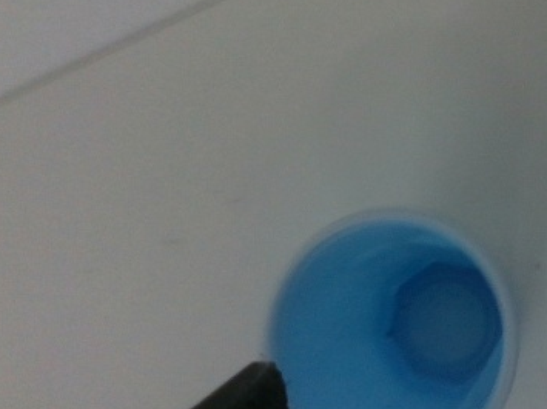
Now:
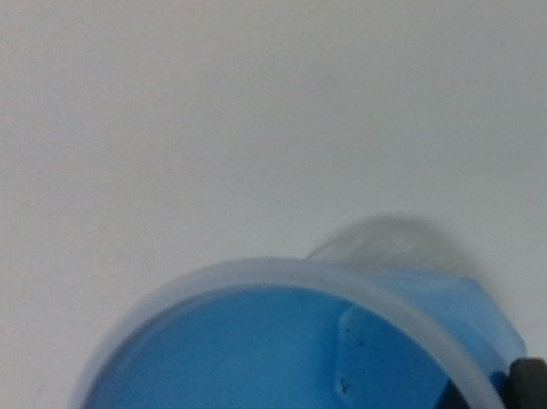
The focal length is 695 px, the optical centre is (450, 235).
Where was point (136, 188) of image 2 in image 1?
out of view
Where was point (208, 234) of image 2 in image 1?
out of view
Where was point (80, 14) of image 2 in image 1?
out of view
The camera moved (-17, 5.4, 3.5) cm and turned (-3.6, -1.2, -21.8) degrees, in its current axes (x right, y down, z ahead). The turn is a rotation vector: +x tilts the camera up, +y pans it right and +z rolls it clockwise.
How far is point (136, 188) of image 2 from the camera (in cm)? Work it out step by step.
Same point in image 1: out of view, so can't triangulate
Depth: about 28.3 cm
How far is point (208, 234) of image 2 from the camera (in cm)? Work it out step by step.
Same point in image 1: out of view, so can't triangulate
Depth: about 27.4 cm
